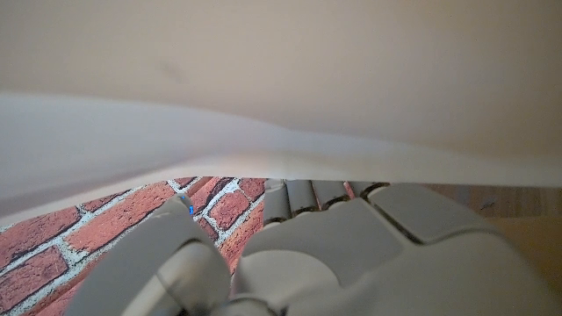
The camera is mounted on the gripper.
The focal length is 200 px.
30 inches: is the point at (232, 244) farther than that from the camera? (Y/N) N
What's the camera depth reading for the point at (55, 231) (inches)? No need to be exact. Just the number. 14
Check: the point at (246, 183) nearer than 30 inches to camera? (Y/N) Y
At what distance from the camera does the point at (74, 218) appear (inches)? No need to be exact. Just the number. 14
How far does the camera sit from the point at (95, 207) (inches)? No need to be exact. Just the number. 15
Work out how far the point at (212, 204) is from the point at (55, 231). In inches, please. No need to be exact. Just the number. 11
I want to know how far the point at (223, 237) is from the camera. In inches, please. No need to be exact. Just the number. 16
